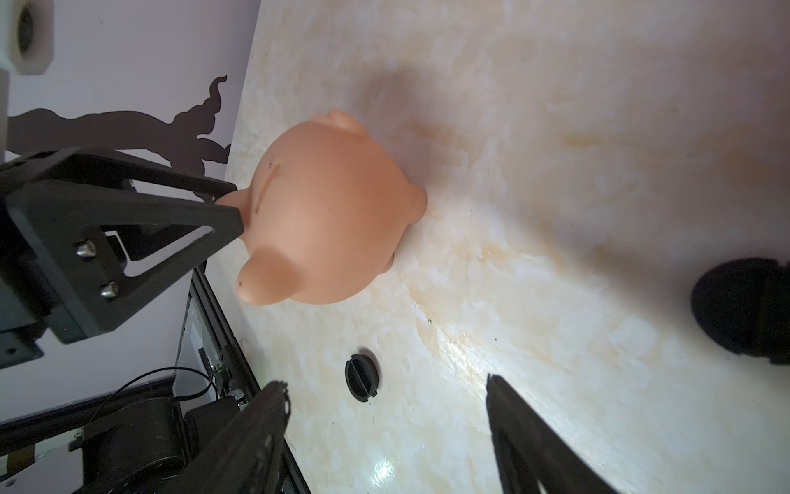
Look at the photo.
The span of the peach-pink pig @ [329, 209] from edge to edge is 110 millimeters.
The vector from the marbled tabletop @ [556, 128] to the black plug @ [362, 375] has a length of 216 millimeters.
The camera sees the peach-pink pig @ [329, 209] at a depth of 144 millimeters.
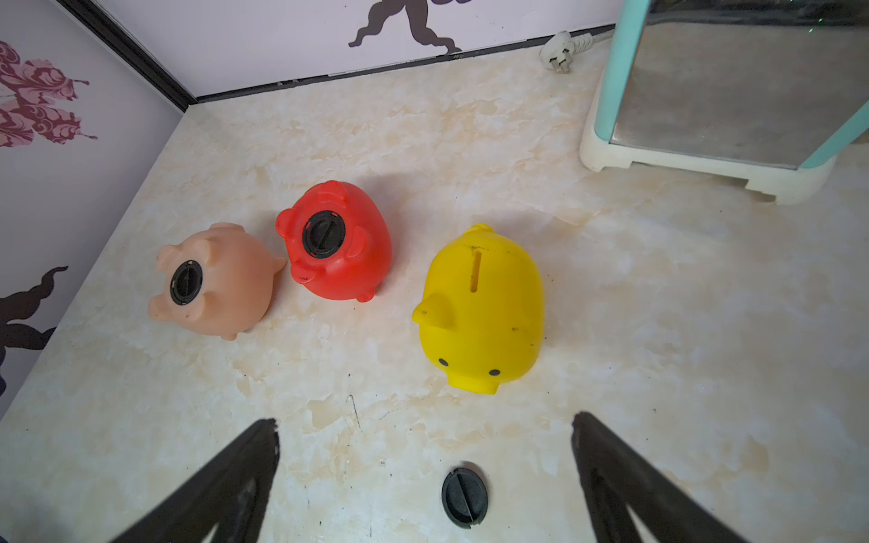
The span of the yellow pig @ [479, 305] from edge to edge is 103 millimeters.
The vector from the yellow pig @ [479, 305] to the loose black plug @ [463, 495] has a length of 158 millimeters.
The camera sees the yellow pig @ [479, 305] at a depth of 206 millimeters.
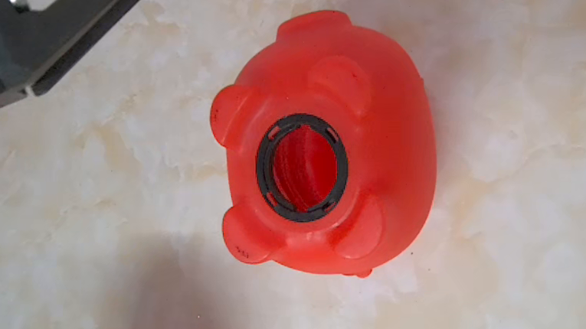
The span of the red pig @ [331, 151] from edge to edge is 96 millimeters.
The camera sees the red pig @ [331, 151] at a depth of 226 millimeters.
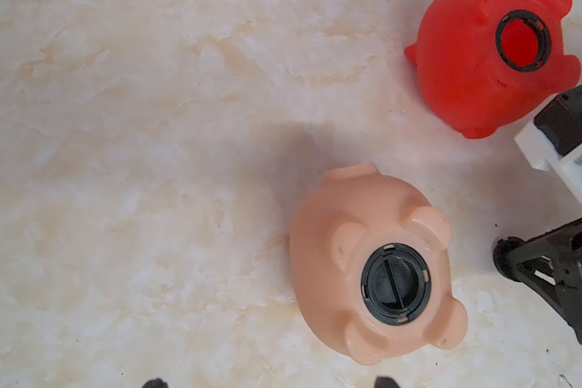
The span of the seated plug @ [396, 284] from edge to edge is 42 millimeters.
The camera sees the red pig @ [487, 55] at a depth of 280 millimeters.
